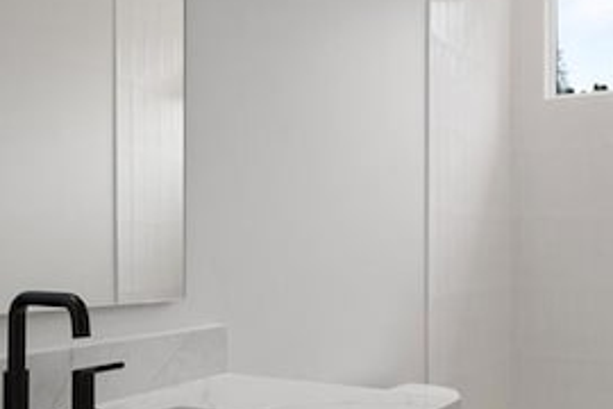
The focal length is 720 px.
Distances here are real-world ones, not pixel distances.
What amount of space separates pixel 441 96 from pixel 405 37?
0.31 metres

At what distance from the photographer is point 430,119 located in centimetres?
248

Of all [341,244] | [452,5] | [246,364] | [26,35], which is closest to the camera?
[26,35]

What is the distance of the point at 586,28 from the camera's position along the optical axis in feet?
10.1

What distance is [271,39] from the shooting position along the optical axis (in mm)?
1796

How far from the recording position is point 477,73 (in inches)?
112

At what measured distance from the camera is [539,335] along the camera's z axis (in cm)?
304

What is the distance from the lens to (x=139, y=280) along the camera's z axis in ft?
4.76

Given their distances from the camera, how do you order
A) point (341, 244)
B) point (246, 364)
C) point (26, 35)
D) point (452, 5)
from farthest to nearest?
point (452, 5), point (341, 244), point (246, 364), point (26, 35)

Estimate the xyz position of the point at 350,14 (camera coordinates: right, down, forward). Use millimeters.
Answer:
(136, -533, 2096)

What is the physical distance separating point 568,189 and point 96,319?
7.28 ft

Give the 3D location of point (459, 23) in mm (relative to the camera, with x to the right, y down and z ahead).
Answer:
(583, -683, 2713)

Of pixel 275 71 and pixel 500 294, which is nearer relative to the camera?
pixel 275 71

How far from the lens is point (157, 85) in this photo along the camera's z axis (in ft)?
4.93

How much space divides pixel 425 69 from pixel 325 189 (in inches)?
29.1

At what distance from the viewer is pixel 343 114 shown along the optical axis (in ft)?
6.73

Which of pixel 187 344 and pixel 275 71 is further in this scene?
pixel 275 71

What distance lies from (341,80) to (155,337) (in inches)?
36.3

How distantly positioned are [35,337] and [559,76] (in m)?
2.53

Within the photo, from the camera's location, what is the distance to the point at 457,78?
2.69m

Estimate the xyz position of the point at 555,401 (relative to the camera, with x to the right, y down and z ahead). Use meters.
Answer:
(1.08, 0.86, 2.97)

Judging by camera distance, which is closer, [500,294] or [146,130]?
[146,130]

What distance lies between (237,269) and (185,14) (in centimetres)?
54
